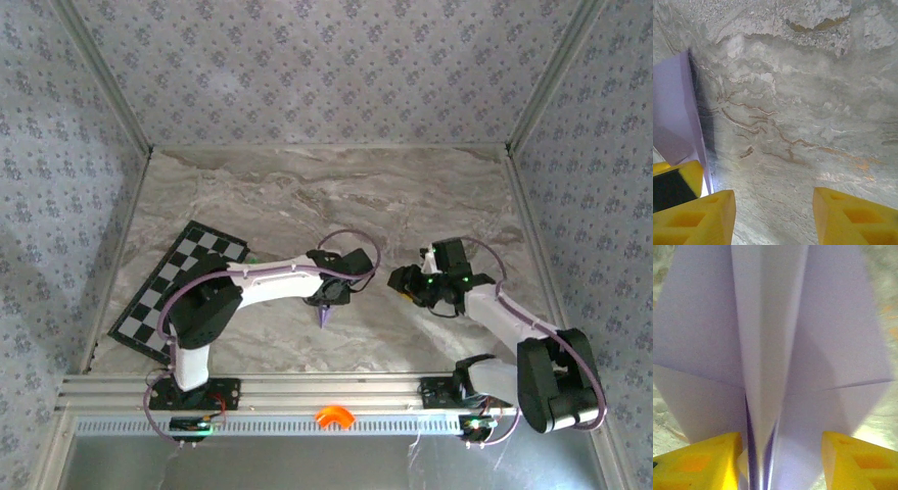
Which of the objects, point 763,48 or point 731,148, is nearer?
point 763,48

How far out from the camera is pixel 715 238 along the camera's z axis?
0.216ft

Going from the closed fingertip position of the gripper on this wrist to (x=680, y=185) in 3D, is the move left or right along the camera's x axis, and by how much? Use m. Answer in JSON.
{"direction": "left", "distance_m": 0.082}

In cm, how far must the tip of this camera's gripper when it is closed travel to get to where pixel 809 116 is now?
5.7

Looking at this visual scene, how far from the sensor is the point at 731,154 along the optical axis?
0.201m

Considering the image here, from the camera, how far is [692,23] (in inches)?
7.68

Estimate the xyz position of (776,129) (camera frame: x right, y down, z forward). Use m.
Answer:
(0.001, 0.006, 0.151)

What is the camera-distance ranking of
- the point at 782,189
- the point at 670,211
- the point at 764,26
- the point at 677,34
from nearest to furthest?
1. the point at 670,211
2. the point at 764,26
3. the point at 782,189
4. the point at 677,34

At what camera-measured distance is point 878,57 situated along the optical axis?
0.311ft

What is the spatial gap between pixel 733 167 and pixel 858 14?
0.169 meters

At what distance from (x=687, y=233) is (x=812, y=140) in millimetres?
91

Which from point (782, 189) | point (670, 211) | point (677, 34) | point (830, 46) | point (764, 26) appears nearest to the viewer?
point (670, 211)

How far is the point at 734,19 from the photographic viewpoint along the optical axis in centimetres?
15.5

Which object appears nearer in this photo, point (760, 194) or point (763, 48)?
point (763, 48)

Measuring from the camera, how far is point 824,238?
0.254 feet

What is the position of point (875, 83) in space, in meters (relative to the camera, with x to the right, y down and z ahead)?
(0.049, -0.019, 0.098)

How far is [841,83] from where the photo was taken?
0.110m

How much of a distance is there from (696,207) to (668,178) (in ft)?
0.367

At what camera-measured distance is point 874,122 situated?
0.337ft

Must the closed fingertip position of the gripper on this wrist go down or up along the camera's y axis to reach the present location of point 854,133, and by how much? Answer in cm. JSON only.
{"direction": "up", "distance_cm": 2.9}

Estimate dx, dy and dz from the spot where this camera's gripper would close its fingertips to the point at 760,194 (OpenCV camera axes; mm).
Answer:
(-13, 31, 90)

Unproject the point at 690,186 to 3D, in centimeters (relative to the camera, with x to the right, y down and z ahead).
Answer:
(-7.7, 5.7, 17.8)

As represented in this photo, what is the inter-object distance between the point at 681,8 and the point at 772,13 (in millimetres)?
129

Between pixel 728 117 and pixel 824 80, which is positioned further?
pixel 728 117

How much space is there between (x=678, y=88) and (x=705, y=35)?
7.4 centimetres

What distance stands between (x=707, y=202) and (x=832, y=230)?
0.047m

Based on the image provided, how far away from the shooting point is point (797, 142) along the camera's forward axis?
0.140m
